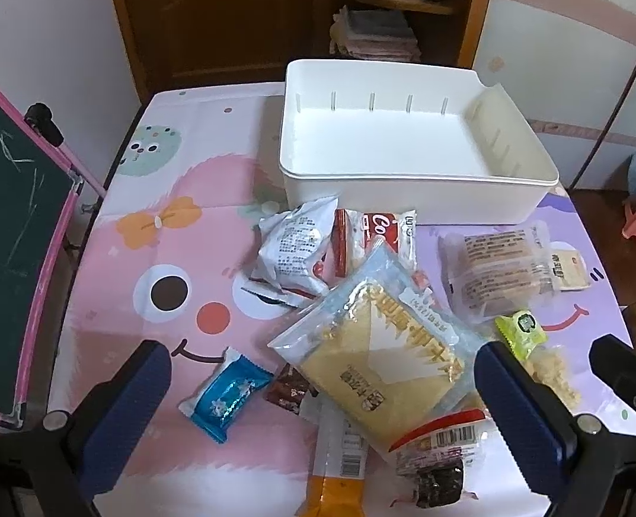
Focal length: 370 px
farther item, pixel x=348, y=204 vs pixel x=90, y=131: Pixel x=90, y=131
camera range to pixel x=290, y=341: 30 centimeters
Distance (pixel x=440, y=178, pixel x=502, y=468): 28 centimeters
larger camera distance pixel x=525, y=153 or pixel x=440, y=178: Pixel x=525, y=153
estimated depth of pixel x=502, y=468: 26 centimeters
